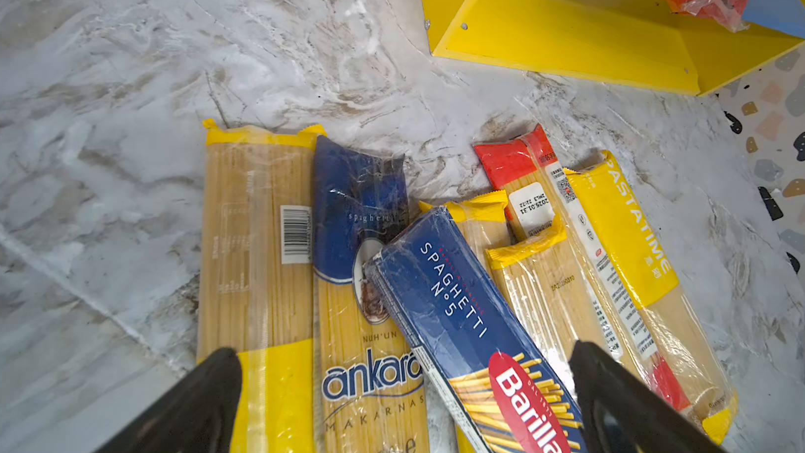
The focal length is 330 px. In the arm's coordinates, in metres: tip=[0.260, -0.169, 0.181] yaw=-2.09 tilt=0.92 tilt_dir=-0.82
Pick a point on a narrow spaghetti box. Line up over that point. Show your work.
Narrow spaghetti box: pixel (508, 400)
Going straight down, the gripper lands at: (324, 349)
Gap right in the image ≈ 0.115 m
Gap up in the image ≈ -0.030 m
Image right, in the arm's axes = (cos(yaw), sin(yaw)) = (cos(-2.09), sin(-2.09)) = (-0.496, -0.868)
Image up, in the arm's axes = (-sin(yaw), cos(yaw)) = (0.868, -0.496)
Move = gap right * image right + gap up * image up = 0.115 * (-0.496, -0.868) + (-0.030) * (0.868, -0.496) = (-0.083, -0.085) m
New position = tip + move = (0.260, -0.169) + (-0.083, -0.085) = (0.177, -0.254) m
Length of the move = sqrt((-0.083)^2 + (-0.085)^2) = 0.119 m
Lined up already (within 0.02 m)? 0.119 >= 0.02, so no
